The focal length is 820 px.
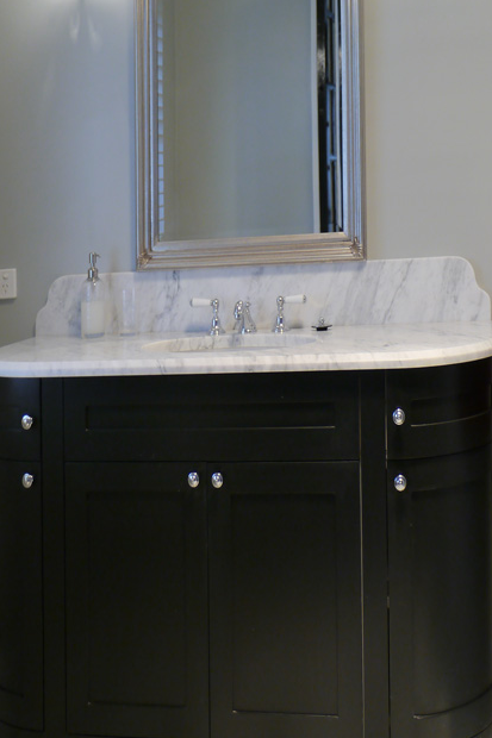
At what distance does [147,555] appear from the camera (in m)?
1.71

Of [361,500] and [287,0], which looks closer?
[361,500]

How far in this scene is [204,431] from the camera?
1665mm

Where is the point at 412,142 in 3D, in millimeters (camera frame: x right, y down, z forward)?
(432, -588, 2107)

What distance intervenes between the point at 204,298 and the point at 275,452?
2.30ft

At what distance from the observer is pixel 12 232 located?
7.64ft

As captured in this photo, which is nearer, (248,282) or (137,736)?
(137,736)

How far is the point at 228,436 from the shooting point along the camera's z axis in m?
1.66

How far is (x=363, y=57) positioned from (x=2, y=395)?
1243 mm

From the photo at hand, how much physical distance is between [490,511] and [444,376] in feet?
1.10

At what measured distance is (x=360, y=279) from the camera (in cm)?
214

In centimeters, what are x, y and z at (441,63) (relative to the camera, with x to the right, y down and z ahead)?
(50, -79, 208)

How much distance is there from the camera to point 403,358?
155 centimetres

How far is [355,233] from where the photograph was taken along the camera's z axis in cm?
212

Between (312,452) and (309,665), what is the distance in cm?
42

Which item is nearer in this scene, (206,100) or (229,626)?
(229,626)

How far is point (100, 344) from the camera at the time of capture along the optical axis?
198 centimetres

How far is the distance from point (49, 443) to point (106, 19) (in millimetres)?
1226

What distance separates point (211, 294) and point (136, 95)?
1.90 ft

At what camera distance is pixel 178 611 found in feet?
5.56

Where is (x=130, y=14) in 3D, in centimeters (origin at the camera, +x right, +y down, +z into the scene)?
(-32, -97, 222)
